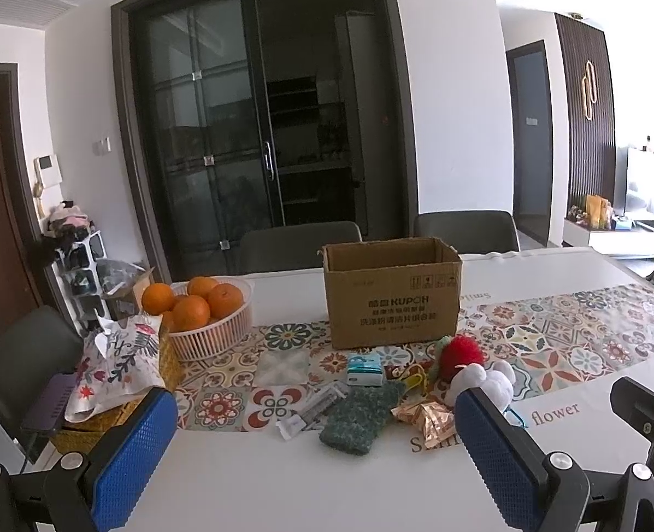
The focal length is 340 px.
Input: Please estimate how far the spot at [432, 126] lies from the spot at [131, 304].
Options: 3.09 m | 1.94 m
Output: 1.94 m
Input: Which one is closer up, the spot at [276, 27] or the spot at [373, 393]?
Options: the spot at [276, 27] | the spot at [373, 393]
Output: the spot at [373, 393]
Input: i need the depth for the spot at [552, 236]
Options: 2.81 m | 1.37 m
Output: 2.81 m
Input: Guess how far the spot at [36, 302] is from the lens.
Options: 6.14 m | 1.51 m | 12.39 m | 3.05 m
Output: 1.51 m
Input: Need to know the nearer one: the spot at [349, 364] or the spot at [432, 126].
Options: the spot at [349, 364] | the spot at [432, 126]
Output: the spot at [349, 364]
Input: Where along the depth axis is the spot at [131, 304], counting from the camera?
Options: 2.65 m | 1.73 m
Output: 1.73 m
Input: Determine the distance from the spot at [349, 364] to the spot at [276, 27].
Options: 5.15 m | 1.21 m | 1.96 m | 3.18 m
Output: 1.96 m
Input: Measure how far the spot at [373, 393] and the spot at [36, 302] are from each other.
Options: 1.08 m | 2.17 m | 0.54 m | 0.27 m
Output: 2.17 m
